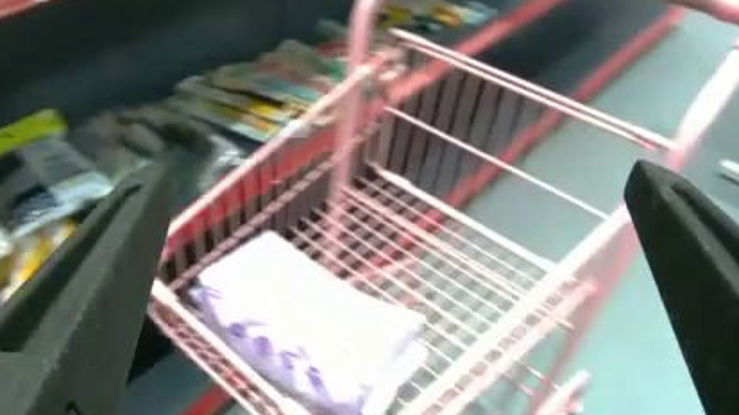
Q: how far is the spot at pixel (458, 190) from the spot at pixel (494, 190) in real life
[cm] Just the number.
A: 21.7
Q: Which of these is closer to the viewer: the spot at pixel (76, 211) or the spot at pixel (203, 392)?
A: spot at pixel (76, 211)
Q: What's the straight distance from the spot at pixel (294, 72) over to the spot at pixel (76, 211) in cm? Just the number.
A: 50.7
